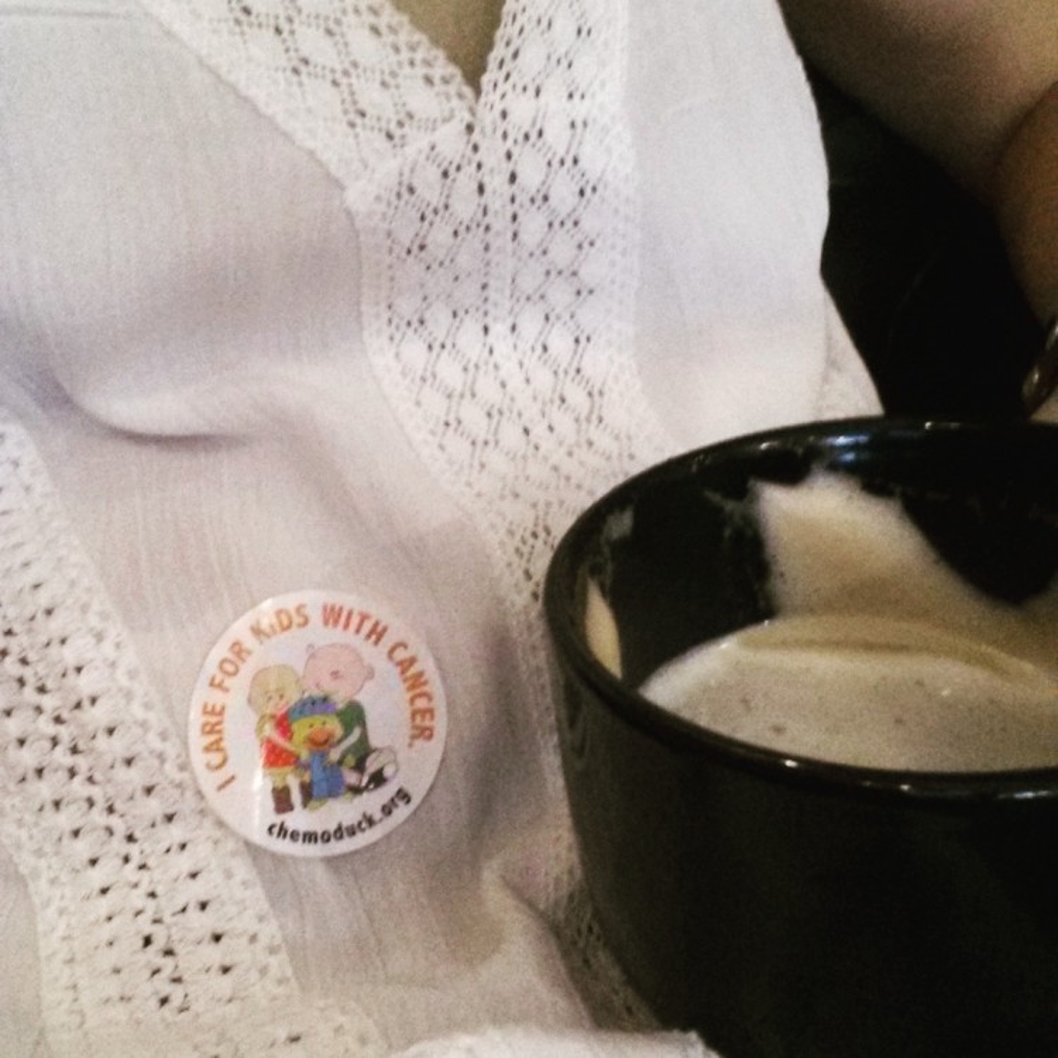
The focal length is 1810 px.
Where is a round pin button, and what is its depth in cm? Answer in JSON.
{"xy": [318, 724], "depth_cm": 33.7}
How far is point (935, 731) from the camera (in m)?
0.314
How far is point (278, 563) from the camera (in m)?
0.346
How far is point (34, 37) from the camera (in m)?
0.324
